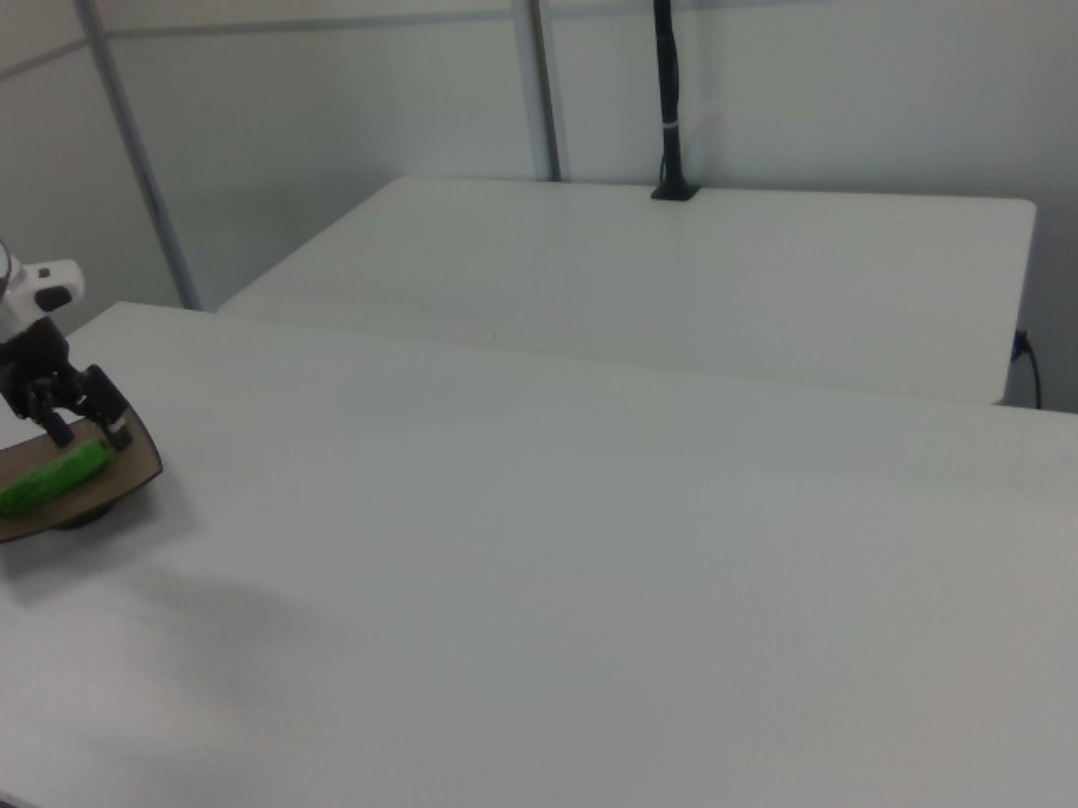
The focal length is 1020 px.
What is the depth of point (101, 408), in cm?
107.2
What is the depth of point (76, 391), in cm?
109.2
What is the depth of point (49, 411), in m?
1.148
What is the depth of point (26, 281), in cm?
101.8
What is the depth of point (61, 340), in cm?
107.0
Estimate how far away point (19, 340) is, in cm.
103.4
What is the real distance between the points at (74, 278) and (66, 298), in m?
0.022
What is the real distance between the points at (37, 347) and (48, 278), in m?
0.072
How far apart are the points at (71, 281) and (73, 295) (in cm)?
1.4
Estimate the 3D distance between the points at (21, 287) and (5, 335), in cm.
5.1
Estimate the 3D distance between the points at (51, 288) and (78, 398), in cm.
13.4
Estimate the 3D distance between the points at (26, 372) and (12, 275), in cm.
10.1
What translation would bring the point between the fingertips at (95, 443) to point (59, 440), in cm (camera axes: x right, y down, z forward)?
-4.4, -0.3, 0.9
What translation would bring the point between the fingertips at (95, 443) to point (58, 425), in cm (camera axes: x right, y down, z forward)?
-4.5, -2.1, 0.6
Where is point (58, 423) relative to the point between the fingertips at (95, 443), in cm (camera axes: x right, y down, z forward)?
-4.5, -2.3, 0.6
